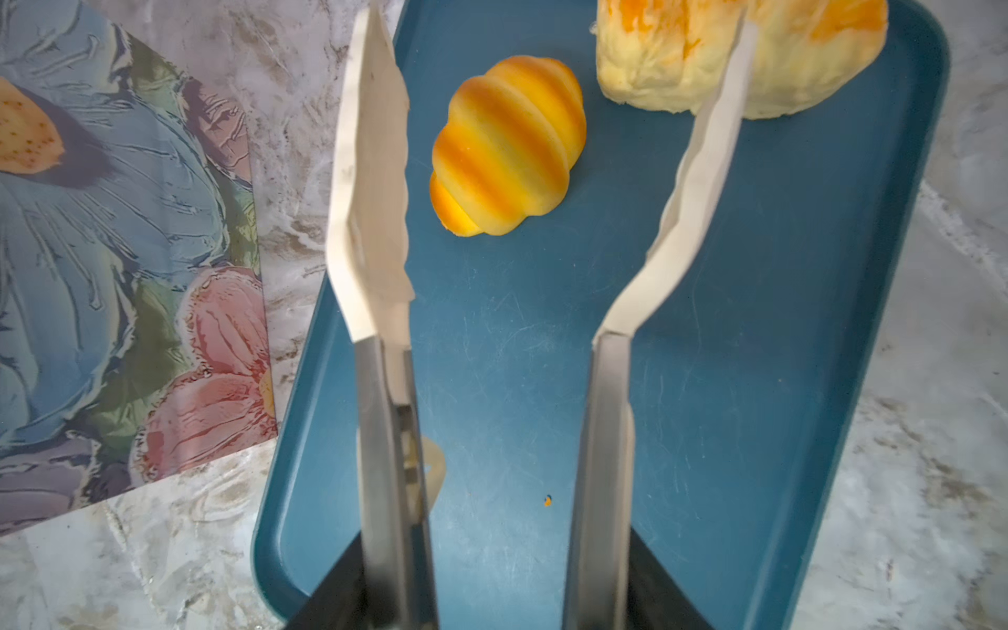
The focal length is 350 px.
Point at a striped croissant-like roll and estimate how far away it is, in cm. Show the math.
Location: (509, 143)
Edges: (446, 124), (569, 171)
Size in pixels = sqrt((569 - 446)**2 + (171 - 124)**2) = 132 px
Actual size ~ 6.1 cm
Depth = focal length * actual size / size in pixels = 350 * 6.1 / 132 = 16.2 cm
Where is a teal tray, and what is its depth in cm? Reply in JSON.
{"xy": [754, 350], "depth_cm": 17.1}
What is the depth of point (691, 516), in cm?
17.3
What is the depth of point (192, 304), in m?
0.187
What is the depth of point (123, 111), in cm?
16.9
